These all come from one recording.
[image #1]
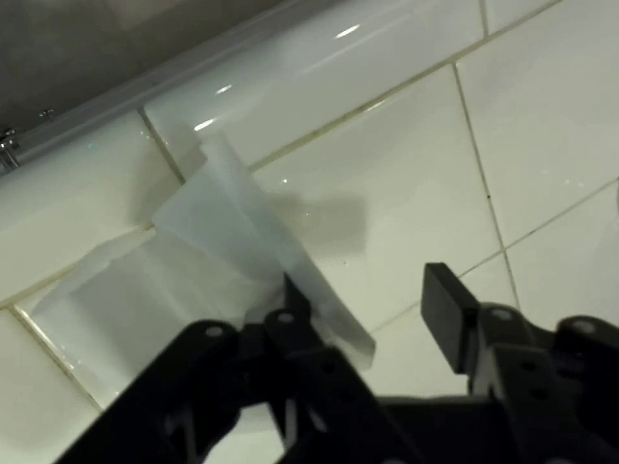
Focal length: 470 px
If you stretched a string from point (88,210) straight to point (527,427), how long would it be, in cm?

Measured in 3D, the distance from point (88,210) to point (527,427) is 17.0 centimetres.

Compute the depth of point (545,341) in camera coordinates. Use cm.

From the viewpoint of this photo, point (545,341) is 12.3 centimetres away.

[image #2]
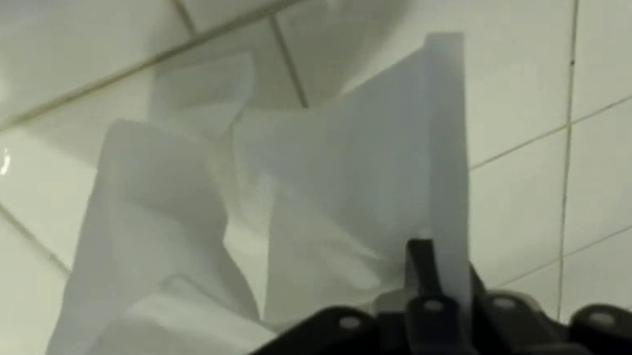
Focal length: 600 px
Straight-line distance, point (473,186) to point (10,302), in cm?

As the crow flies, point (473,186) to point (10,302) is 20.9 centimetres.

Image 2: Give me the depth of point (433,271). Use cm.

Relative to the camera, point (433,271) sits at a depth of 14.3 centimetres.

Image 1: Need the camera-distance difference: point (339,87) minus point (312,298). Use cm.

Measured from the camera, point (339,87) sits behind point (312,298) by 6.5 centimetres.

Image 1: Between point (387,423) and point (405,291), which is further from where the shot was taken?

Looking at point (405,291) and point (387,423), the one further back is point (405,291).

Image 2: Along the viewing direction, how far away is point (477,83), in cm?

From the lens, point (477,83) is about 24.5 centimetres away.

